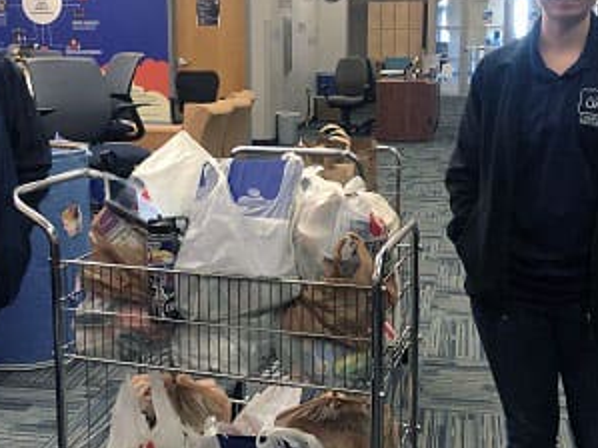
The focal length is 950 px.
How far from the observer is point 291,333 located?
1.99 m

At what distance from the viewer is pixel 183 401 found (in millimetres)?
2345

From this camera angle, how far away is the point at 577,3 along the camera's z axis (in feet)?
5.93

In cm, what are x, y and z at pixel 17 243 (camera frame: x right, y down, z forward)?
(-65, 4, 218)

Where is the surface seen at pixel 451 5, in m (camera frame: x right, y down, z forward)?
(3.17, -4.57, 19.76)

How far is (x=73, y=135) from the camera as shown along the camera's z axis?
537 cm

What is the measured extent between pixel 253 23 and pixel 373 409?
9023mm

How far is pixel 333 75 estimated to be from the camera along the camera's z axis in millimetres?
14105

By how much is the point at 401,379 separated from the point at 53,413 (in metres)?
1.36

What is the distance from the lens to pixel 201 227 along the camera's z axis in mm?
2034

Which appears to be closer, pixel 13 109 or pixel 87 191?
pixel 13 109

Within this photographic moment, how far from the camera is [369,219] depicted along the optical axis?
209 centimetres

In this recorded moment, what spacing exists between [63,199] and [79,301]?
1520 mm

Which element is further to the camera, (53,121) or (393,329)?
(53,121)

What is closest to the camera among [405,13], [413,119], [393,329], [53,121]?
[393,329]

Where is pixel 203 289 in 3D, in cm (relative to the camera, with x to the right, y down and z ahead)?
(-20, 14, 203)

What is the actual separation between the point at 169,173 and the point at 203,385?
0.54m

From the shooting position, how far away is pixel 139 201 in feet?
7.06

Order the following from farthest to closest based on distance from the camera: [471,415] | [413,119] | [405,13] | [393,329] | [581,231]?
[405,13], [413,119], [471,415], [393,329], [581,231]

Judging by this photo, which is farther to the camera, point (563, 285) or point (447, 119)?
point (447, 119)

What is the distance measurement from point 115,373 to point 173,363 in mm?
1254

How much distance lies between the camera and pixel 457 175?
2.01 meters

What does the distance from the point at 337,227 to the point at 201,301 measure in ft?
1.08
